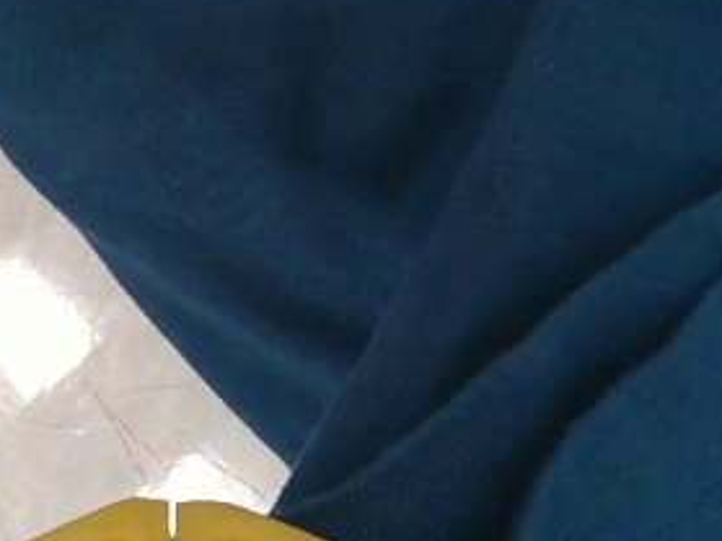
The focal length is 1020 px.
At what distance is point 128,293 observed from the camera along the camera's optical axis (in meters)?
0.174

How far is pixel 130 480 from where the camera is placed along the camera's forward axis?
0.182 m

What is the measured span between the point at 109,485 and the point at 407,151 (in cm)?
8.0

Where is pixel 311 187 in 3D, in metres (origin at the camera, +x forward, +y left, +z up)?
(0.160, 0.008, 0.013)

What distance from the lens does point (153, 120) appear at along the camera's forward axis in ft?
0.501

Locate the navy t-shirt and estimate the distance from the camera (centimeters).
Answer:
(596, 68), 15.0 centimeters

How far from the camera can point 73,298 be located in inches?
6.91

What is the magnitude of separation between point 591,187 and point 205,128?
5.7 centimetres

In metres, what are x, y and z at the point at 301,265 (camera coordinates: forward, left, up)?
(0.160, 0.010, 0.001)

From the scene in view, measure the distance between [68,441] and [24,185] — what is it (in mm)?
47

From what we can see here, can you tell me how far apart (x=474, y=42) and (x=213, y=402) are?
75mm

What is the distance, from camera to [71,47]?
0.490ft

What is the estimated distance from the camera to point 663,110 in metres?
0.150

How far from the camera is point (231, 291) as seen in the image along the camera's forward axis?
0.527 ft

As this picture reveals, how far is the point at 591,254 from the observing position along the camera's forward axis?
0.495 feet
